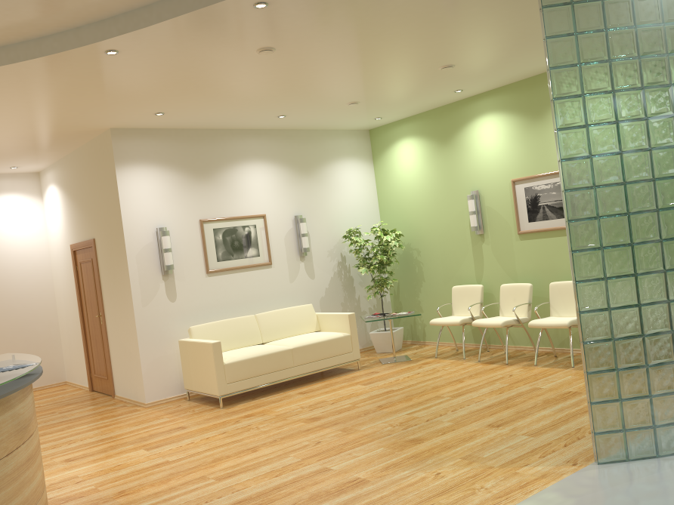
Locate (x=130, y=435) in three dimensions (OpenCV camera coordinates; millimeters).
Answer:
(-2068, 1837, 6664)

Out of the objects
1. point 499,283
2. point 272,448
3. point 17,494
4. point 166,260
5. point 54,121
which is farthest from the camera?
point 499,283

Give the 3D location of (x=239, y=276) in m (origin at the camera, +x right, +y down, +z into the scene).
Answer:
(-1.28, 0.32, 8.84)

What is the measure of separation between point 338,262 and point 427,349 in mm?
1791

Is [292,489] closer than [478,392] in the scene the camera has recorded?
Yes

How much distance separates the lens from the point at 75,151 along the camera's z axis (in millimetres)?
8937

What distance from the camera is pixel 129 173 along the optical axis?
315 inches

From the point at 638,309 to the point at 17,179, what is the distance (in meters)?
9.12

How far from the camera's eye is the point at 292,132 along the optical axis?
9.53m

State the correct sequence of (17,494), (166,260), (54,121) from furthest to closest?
(166,260)
(54,121)
(17,494)

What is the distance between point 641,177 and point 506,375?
3.44 m

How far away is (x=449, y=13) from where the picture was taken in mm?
5353

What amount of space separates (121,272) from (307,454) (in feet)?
12.8

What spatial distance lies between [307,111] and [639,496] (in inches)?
234

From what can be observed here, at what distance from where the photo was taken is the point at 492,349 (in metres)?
8.90

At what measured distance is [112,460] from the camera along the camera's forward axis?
586cm

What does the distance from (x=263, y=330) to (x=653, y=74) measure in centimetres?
556

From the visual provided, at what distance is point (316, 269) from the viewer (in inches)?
379

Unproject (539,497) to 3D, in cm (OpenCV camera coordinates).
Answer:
(120, 145, 399)

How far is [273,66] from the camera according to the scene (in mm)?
6179

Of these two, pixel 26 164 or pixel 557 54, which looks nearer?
pixel 557 54

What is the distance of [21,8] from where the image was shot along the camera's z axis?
14.8 feet

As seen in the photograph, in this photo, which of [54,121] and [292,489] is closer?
[292,489]
